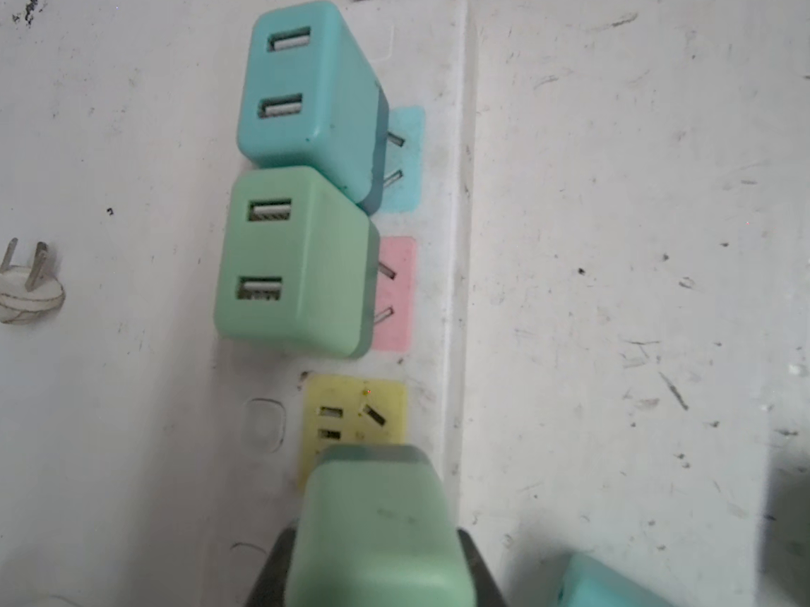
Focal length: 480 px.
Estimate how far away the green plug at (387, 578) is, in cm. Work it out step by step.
True size ≈ 2.5 cm
Edge pixels: (287, 578), (472, 578)
Apparent size = 472 − 287 = 185 px
Depth = focal length × true size ÷ apparent size = 480 × 2.5 ÷ 185 = 6.5 cm
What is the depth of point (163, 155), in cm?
23.5
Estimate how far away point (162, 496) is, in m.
0.199
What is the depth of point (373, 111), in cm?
14.5
